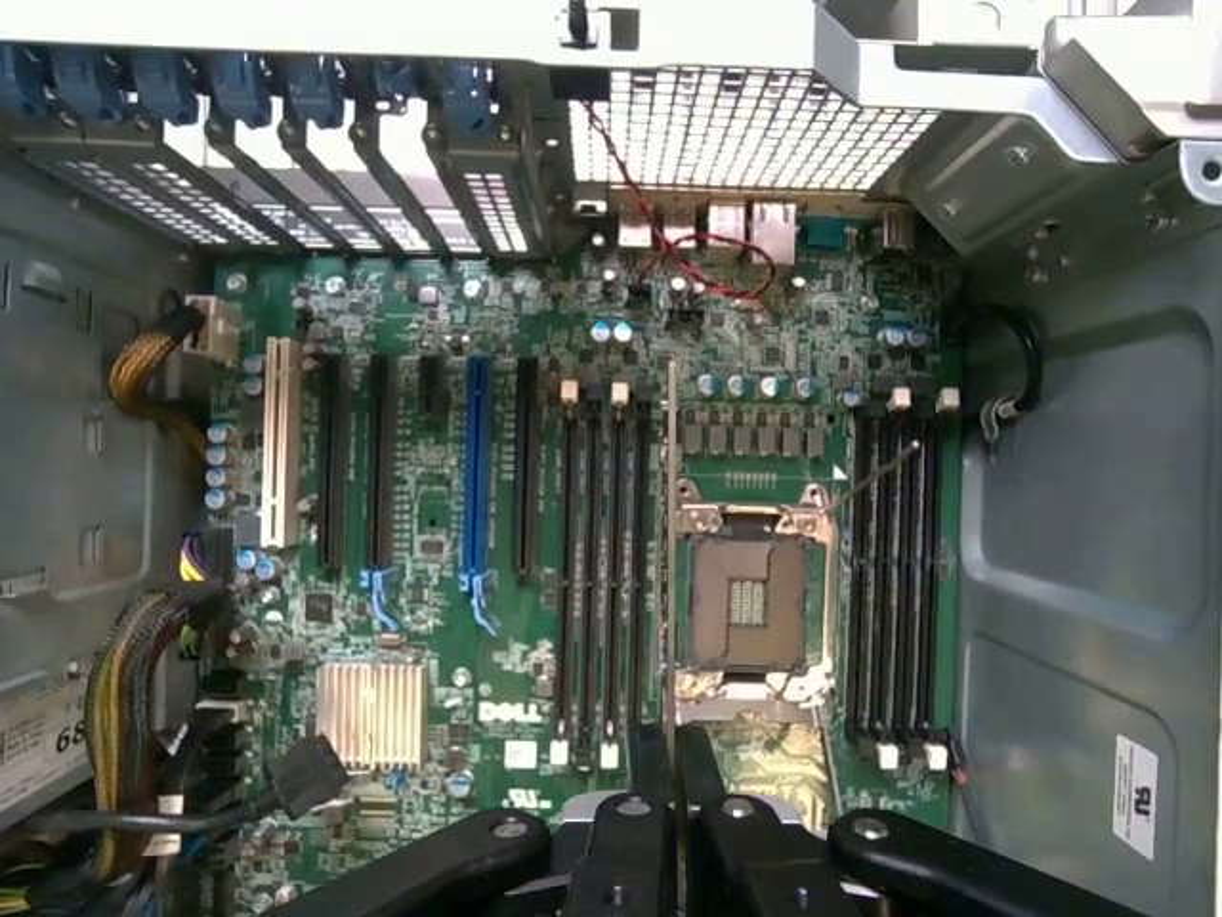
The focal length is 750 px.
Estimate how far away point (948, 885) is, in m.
0.084
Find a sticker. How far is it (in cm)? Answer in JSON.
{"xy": [1135, 793], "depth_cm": 21.4}
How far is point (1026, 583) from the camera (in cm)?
27.9
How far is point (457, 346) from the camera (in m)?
0.320
